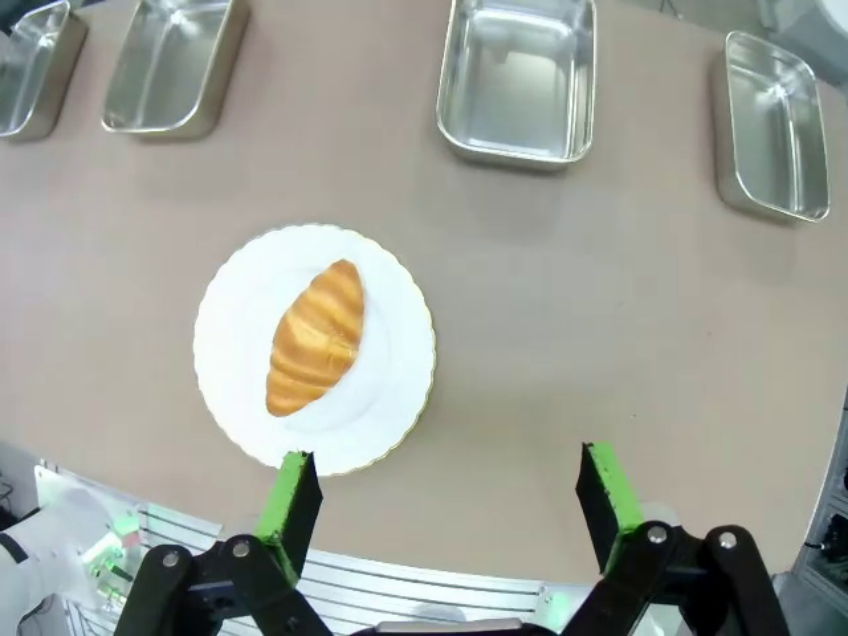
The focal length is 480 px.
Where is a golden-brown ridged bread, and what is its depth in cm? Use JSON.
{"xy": [319, 331], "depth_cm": 37.2}
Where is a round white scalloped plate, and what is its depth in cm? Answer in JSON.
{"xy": [369, 411], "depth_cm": 40.7}
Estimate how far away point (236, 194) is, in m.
0.417
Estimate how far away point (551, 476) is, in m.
0.408
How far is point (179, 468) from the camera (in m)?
0.434
